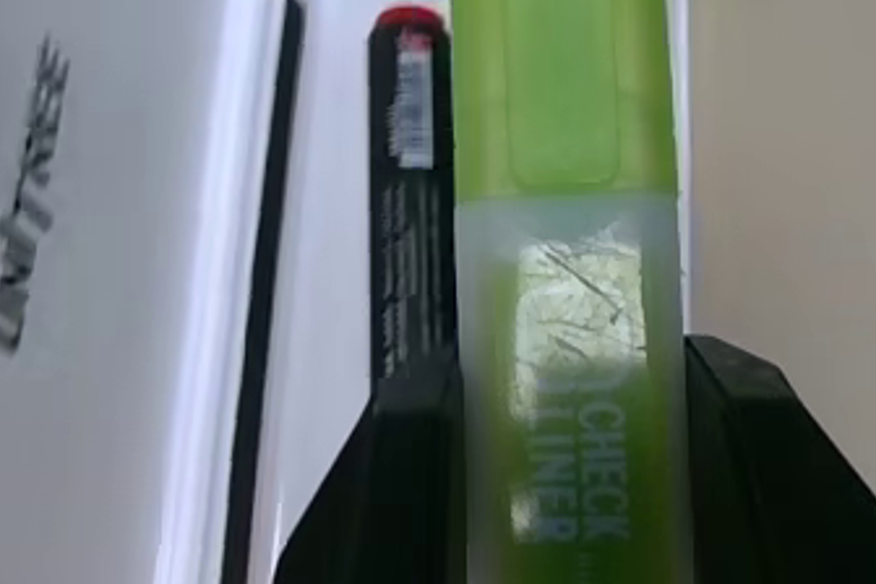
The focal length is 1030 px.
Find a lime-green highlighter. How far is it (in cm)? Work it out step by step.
Position in the image: (567, 194)
Endpoints: (462, 353), (681, 347)
Apparent span = √((681 − 462)² + (353 − 347)²) = 219 px
True span ≈ 2.4 cm
Depth = focal length × true span ÷ apparent span = 1030 × 2.4 ÷ 219 = 11.3 cm
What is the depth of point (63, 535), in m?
0.172
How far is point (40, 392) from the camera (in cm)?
17.1
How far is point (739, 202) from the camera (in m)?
0.201
